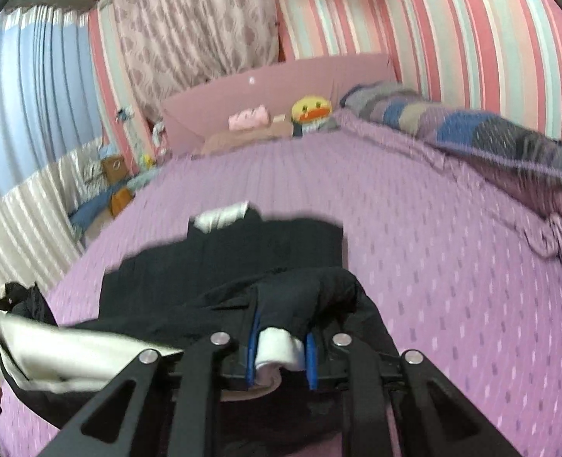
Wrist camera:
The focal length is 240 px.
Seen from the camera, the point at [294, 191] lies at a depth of seven hundred forty-five millimetres.
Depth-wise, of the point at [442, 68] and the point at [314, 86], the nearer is the point at [442, 68].
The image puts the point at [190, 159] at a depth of one thousand four hundred ninety-nine millimetres.
